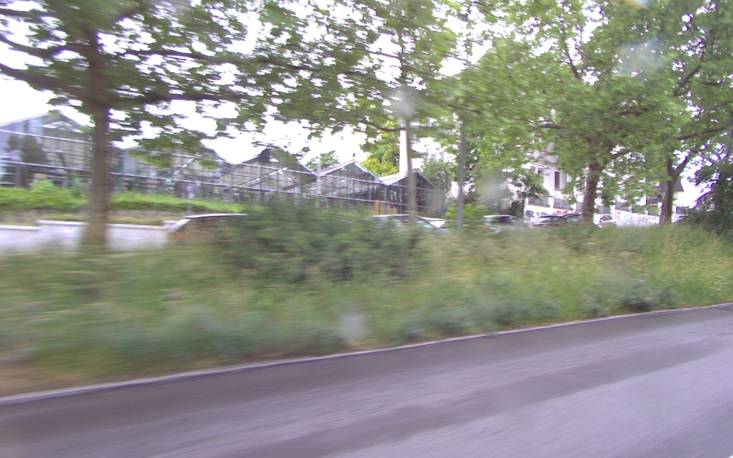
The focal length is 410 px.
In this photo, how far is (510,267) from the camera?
8651 mm

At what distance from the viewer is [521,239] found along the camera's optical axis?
12339mm

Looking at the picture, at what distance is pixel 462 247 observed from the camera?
10748mm

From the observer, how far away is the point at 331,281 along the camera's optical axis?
7118 millimetres

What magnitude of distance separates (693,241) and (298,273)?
688 inches

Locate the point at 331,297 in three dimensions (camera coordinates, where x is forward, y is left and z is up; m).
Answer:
(6.18, 0.53, -0.99)

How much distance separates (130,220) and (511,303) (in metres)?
18.4

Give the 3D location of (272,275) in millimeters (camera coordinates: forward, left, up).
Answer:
(6508, 1490, -704)

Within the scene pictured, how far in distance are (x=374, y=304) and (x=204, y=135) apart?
780 centimetres

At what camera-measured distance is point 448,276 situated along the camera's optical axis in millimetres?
8765

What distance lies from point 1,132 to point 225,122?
2231cm

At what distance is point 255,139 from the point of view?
1156 cm

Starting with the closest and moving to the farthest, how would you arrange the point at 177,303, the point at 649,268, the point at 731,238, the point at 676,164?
the point at 177,303 → the point at 649,268 → the point at 731,238 → the point at 676,164

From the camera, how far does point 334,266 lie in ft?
22.5

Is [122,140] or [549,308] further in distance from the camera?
[122,140]

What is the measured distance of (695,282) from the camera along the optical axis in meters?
11.0

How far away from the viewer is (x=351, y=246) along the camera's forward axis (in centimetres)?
715

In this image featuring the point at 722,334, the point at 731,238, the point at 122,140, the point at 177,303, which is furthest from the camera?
the point at 731,238

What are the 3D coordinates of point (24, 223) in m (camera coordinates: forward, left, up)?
(17.07, 14.33, 0.23)

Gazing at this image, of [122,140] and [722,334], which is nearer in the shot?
[722,334]

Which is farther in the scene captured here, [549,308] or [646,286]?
[646,286]

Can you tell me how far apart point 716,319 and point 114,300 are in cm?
1047

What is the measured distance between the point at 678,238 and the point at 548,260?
10.7 meters
